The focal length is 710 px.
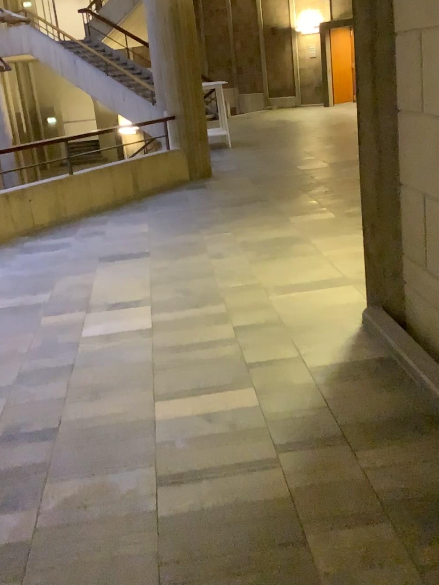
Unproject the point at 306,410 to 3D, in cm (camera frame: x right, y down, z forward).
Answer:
(40, 54, 330)

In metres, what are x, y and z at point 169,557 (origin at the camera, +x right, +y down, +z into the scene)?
(-0.17, 0.88, 2.44)

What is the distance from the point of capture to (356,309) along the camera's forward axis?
4.50m

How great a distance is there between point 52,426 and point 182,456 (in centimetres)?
73

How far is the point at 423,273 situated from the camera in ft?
12.2

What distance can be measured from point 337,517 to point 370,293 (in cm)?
206

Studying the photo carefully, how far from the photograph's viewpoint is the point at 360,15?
3.75 meters

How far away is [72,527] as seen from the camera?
264cm

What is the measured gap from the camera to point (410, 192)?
3.76 m

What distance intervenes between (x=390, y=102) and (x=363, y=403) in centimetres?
165

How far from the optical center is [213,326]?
443 centimetres

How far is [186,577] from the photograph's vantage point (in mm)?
2336

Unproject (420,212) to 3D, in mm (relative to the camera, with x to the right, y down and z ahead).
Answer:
(1040, -412, 3654)

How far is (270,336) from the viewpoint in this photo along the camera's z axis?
4.19 meters

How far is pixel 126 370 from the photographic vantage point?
394 centimetres
